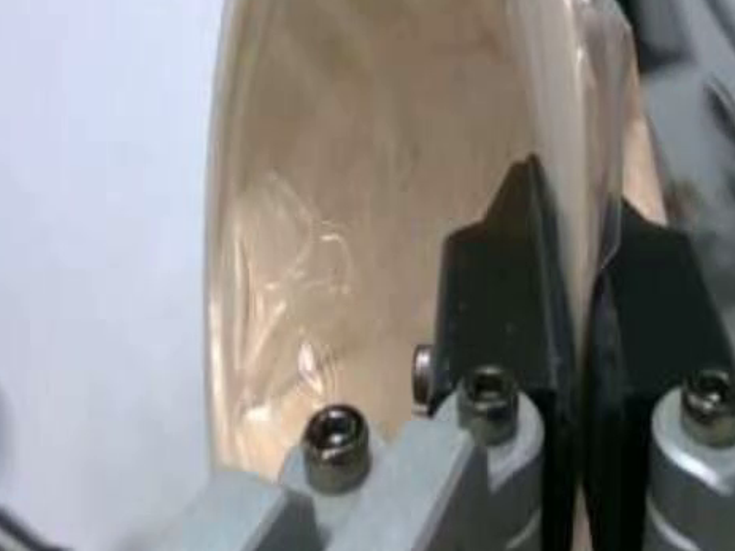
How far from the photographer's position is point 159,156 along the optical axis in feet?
2.396

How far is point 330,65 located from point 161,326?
1.985ft

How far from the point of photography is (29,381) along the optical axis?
0.873 metres

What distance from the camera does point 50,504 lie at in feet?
2.929

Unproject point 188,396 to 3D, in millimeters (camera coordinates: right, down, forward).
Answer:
(-165, 83, 772)

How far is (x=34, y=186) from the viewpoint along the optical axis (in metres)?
0.833

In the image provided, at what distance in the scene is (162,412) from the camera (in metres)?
0.790

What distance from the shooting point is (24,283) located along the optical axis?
0.848 metres

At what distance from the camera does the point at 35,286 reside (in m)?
0.840

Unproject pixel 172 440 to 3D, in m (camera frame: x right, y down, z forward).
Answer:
(-0.183, 0.117, 0.791)

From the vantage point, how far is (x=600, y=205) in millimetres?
112

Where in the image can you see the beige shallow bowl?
[394,84]

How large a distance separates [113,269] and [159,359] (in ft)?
0.260
